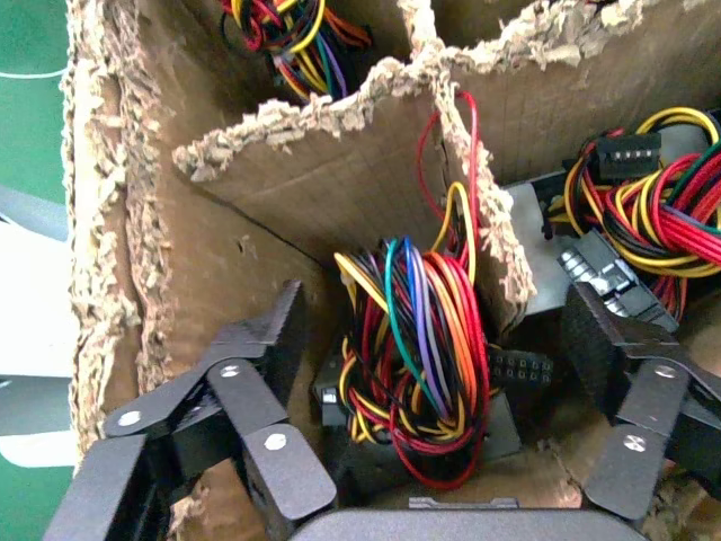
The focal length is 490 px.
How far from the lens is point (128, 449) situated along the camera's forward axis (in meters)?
0.088

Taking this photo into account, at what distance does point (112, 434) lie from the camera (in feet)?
0.306

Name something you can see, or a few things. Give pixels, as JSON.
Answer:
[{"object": "power supply", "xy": [418, 423]}]

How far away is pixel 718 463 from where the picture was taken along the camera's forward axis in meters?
0.089

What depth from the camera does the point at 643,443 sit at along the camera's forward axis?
0.258ft

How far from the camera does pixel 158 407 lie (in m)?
0.100

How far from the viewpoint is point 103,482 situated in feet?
0.268

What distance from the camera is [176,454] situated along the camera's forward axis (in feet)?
0.326

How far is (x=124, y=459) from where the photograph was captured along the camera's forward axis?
0.086m
